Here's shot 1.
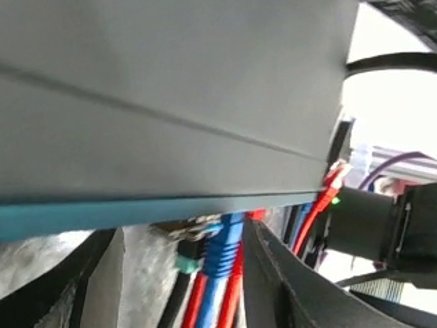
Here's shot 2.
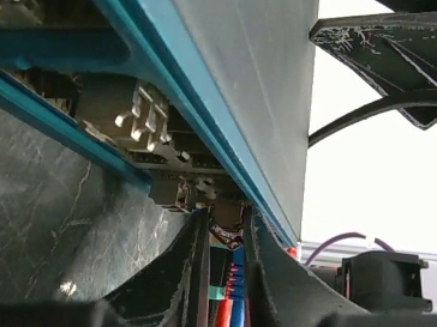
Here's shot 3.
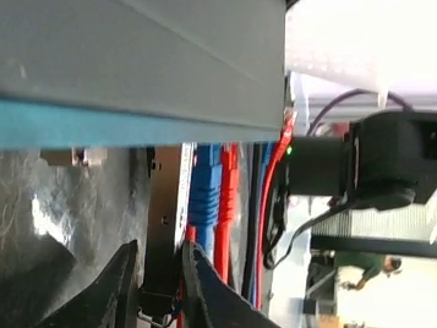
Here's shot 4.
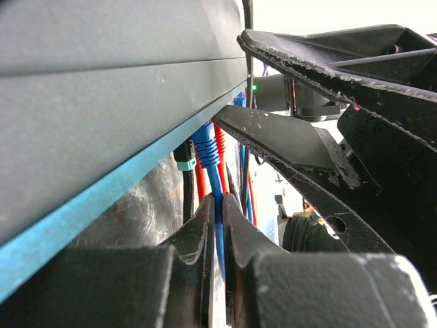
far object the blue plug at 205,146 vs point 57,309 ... the blue plug at 205,146
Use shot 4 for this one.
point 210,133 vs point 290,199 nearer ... point 210,133
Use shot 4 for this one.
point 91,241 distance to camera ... 9.6 centimeters
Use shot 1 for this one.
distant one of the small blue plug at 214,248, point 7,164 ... the small blue plug at 214,248
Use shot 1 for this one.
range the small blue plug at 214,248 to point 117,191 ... 10.4 centimeters
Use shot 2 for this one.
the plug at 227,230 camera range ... 14.7 centimeters
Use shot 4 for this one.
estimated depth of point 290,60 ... 10.2 centimeters
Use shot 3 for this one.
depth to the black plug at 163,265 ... 13.3 centimeters
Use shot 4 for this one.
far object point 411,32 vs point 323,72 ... point 411,32
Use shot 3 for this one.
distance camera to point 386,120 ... 45.0 centimeters
